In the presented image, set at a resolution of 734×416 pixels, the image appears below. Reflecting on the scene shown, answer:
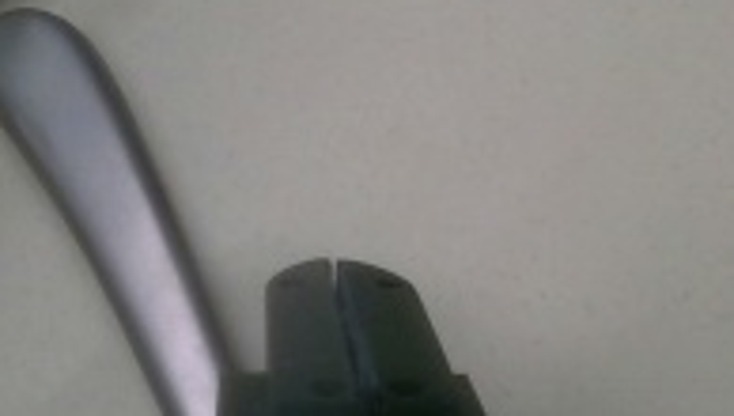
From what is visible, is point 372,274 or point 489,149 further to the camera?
point 489,149

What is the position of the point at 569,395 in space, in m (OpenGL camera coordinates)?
(0.028, -0.026, -0.118)

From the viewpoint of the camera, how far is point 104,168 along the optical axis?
0.387 ft

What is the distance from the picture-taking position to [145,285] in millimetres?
112

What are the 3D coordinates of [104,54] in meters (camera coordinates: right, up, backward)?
(-0.042, 0.024, -0.128)

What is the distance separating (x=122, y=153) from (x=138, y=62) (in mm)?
17

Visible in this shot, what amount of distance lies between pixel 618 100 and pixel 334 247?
0.05 metres

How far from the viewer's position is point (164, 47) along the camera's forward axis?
0.426 ft

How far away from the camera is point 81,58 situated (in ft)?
0.41

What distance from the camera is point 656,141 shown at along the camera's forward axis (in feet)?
0.43

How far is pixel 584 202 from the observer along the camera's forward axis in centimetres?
12.8

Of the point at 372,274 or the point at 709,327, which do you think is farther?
the point at 709,327

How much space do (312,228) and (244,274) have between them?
0.01 m

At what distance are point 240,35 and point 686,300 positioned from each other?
7.8 cm

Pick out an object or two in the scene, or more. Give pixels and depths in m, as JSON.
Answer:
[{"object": "metal utensil handle", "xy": [96, 183], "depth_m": 0.117}]

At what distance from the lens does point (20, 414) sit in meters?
0.11

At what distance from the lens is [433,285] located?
0.12 metres
